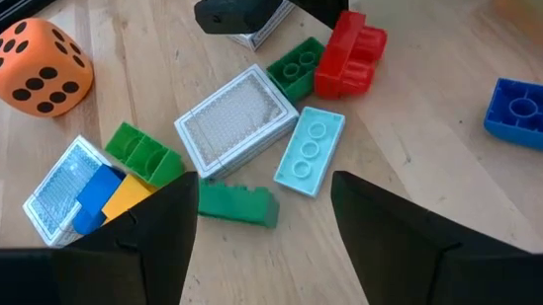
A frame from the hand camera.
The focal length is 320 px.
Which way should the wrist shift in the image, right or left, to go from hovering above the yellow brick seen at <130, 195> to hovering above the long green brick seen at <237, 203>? Right
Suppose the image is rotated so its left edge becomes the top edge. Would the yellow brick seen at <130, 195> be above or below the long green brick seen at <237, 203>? Above
